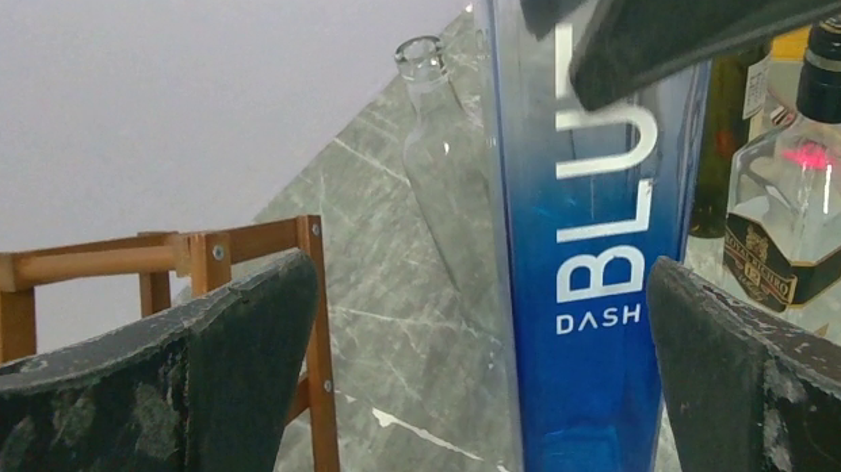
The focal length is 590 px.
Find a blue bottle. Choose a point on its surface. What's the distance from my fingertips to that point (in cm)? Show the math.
Where the fingertips would meet: pixel (479, 268), depth ≈ 14.9 cm
Blue bottle: pixel (595, 169), depth ≈ 16.9 cm
Ahead = object depth - fingertip depth = 16.9 - 14.9 = 2.0 cm
Right of the fingertips ≈ 3.2 cm
Down from the fingertips ≈ -2.6 cm
Distance = √(ahead² + right² + down²) = √(2.0² + 3.2² + (-2.6)²) = 4.6 cm
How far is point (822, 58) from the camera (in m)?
0.253
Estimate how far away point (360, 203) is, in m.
0.642
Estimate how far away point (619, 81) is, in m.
0.144
